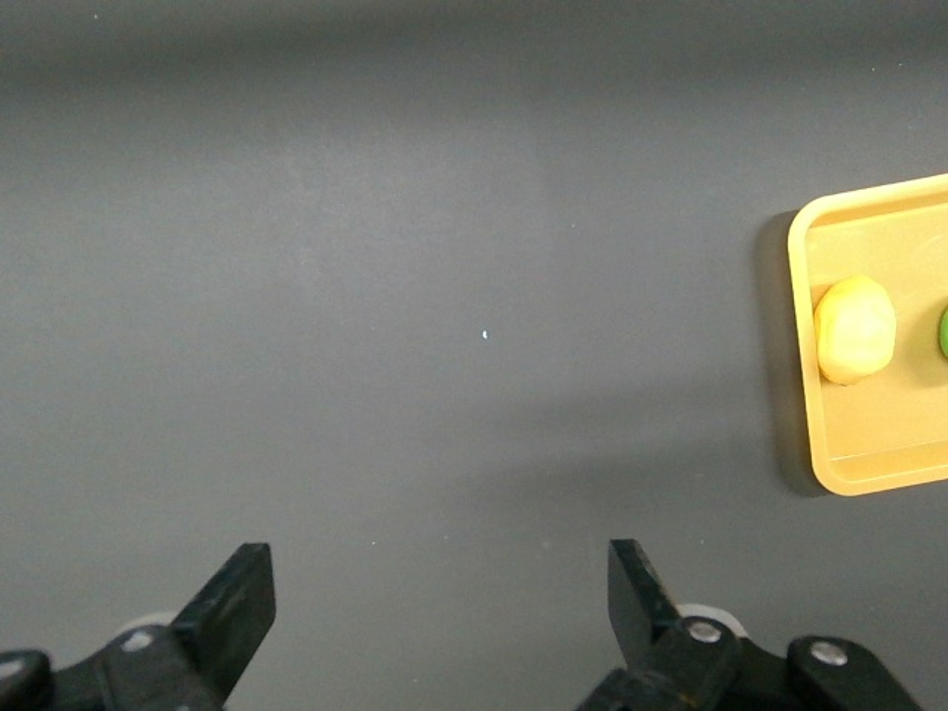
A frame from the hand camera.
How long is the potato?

3.4 in

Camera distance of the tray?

20.5 in

